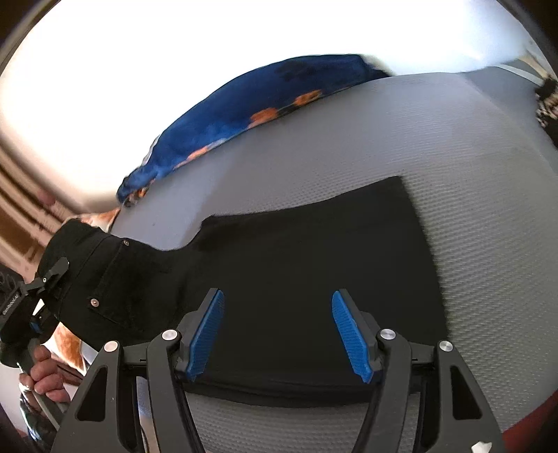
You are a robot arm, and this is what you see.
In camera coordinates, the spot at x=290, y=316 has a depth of 19 cm.
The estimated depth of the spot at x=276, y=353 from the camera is 18 cm.
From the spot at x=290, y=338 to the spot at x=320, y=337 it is 3 cm.
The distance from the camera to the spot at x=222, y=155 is 43 cm.
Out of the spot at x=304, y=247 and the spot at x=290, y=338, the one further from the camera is the spot at x=304, y=247.
